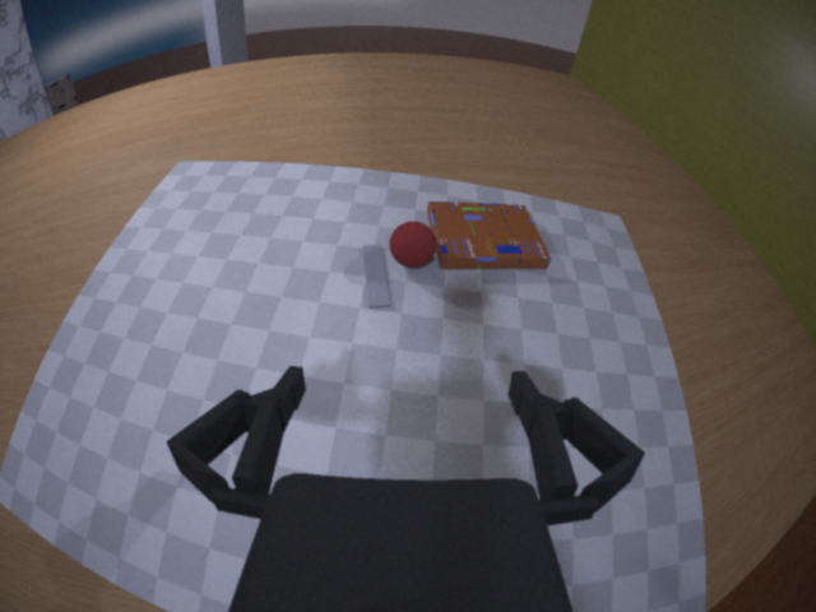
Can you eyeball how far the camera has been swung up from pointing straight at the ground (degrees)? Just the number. 37
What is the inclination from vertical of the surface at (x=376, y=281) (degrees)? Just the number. 90
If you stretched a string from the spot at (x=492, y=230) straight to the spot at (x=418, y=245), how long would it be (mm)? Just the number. 90
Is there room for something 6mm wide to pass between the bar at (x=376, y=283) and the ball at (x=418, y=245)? yes
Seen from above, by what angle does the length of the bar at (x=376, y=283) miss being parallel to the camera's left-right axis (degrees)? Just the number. 81
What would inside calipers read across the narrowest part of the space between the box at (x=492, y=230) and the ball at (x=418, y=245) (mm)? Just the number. 5
